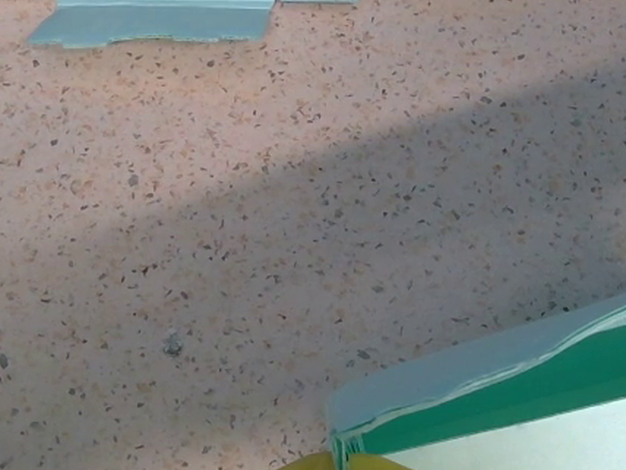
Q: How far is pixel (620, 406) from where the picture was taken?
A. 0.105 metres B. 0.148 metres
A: A. 0.105 metres
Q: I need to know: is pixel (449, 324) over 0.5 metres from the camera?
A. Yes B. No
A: B. No
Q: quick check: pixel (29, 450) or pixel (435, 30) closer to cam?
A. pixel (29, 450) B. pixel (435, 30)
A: A. pixel (29, 450)
